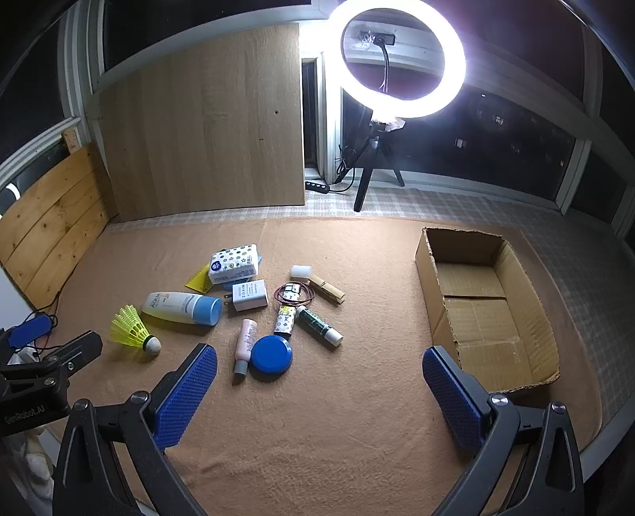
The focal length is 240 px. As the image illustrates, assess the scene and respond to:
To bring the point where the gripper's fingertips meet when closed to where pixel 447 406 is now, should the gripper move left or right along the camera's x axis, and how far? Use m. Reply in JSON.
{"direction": "right", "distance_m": 0.050}

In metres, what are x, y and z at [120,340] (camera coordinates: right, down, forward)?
(-0.286, 0.094, 0.258)

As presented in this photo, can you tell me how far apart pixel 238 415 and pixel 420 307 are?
0.280 m

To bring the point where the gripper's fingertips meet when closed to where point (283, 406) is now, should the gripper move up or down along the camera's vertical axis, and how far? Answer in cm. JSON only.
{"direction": "down", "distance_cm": 11.0}

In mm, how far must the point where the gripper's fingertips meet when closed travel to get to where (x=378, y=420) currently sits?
170

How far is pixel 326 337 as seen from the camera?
29.3 centimetres

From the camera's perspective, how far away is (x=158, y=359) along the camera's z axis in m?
0.276

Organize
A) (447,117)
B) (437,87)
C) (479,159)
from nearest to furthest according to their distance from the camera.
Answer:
1. (437,87)
2. (447,117)
3. (479,159)

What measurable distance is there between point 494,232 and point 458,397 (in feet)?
1.777

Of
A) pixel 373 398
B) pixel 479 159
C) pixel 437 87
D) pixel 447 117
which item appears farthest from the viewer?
pixel 479 159

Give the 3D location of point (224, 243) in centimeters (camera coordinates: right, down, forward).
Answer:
(-17.9, -6.2, 44.2)

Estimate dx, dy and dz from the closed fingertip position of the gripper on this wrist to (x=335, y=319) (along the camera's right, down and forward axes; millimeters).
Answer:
(21, 23, 193)

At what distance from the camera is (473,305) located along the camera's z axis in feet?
1.048

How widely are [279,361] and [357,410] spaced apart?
4.18 inches

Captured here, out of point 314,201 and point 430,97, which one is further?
point 314,201

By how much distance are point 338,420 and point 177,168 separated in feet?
1.924

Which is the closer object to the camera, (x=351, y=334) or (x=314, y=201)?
(x=351, y=334)

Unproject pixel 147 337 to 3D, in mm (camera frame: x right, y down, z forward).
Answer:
(-236, 86, 271)

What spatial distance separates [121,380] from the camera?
24.6cm

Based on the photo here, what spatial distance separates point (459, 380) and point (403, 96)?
46.4 centimetres

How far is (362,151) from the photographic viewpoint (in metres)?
0.485

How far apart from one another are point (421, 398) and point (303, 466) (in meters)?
0.152

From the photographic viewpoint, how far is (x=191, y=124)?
406mm

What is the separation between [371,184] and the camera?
589 mm

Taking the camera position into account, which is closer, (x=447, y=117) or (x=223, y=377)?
(x=223, y=377)

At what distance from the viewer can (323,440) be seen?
21.5cm

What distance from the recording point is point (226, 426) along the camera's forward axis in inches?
8.81
